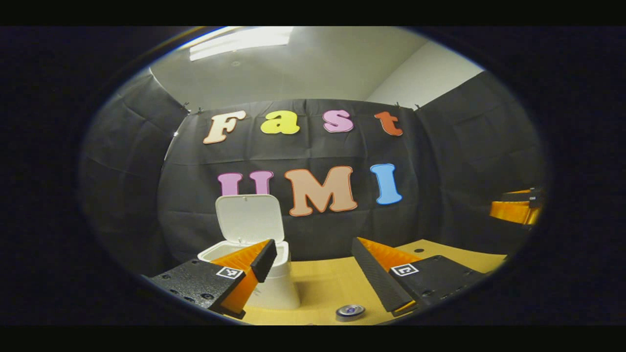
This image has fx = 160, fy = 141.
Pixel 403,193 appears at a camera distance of 30.4 inches.
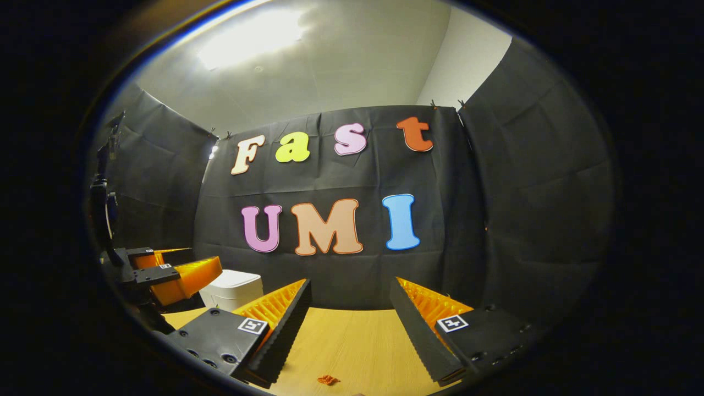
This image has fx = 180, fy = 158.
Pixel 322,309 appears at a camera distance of 30.5 inches.
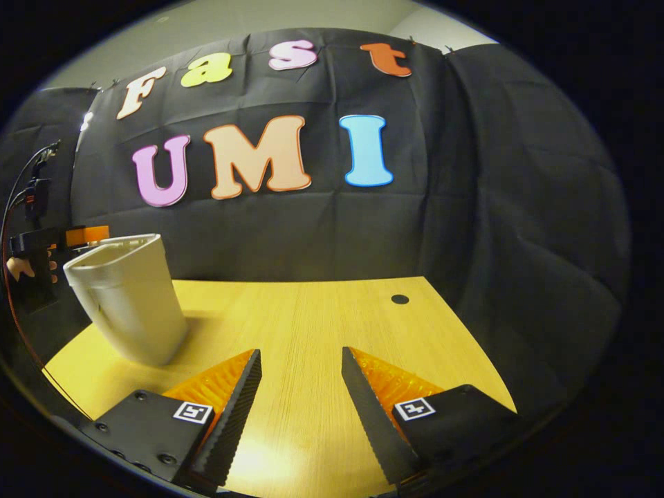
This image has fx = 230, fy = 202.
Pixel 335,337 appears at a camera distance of 18.0 inches.
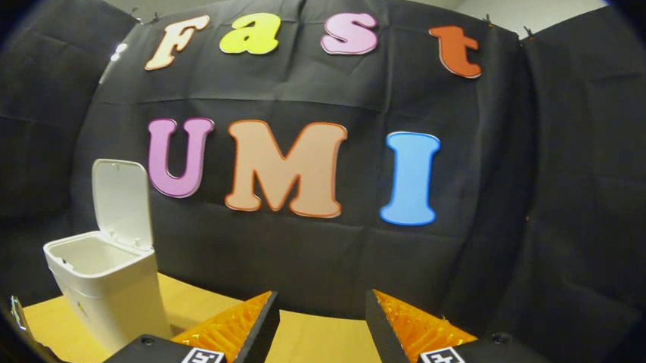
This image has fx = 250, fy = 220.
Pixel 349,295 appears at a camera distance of 25.0 inches.
